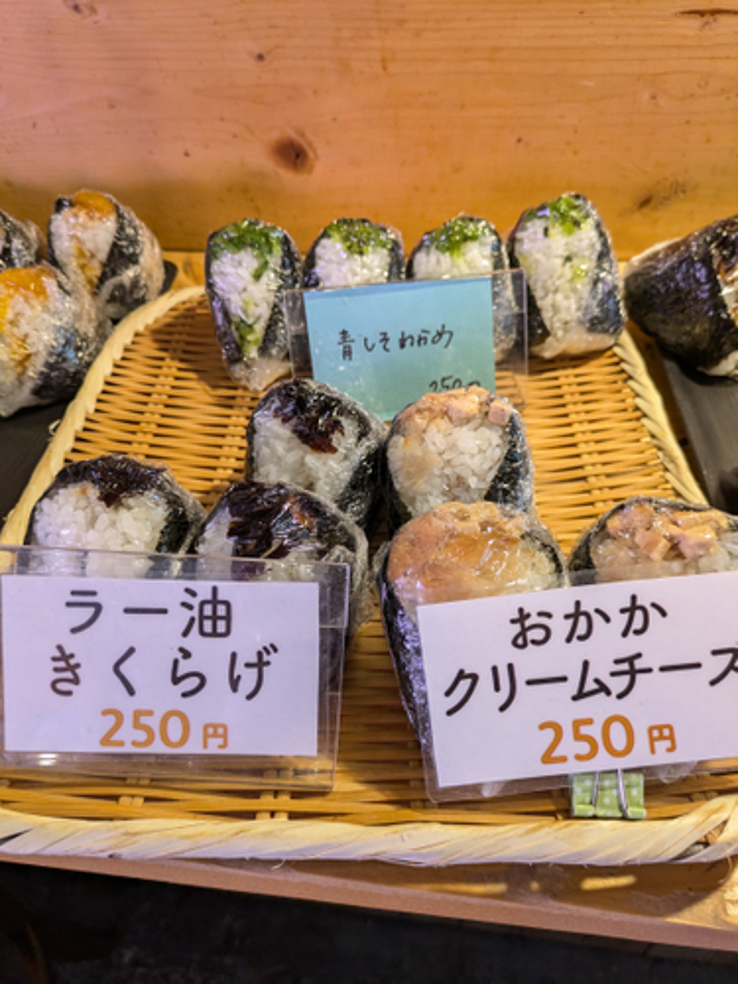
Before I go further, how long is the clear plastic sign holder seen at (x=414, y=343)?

~5 in

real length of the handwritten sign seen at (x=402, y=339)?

~4 in

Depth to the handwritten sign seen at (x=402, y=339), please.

~18 in

